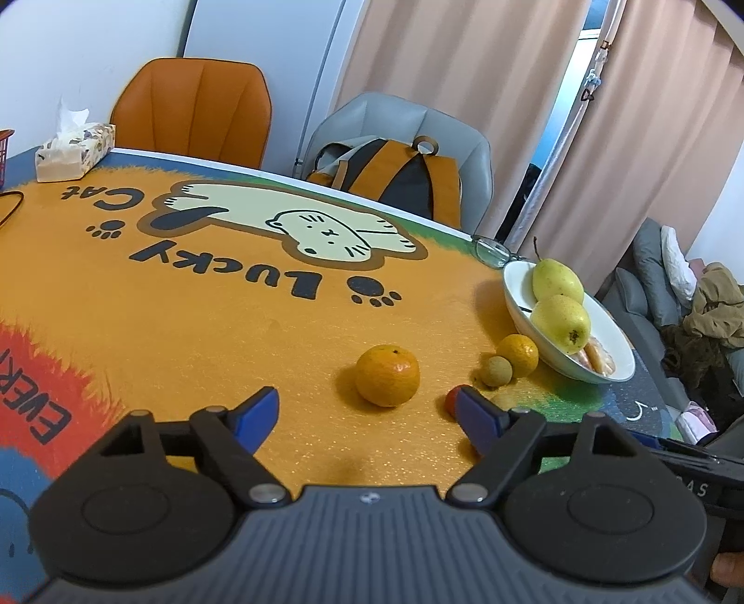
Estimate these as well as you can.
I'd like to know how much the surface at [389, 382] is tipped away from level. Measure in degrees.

57 degrees.

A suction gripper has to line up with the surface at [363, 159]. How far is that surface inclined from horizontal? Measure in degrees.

30 degrees.

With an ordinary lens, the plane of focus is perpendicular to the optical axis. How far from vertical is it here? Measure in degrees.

35 degrees.

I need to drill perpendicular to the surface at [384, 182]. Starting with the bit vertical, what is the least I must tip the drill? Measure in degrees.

36 degrees.

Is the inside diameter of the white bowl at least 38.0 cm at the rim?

No.

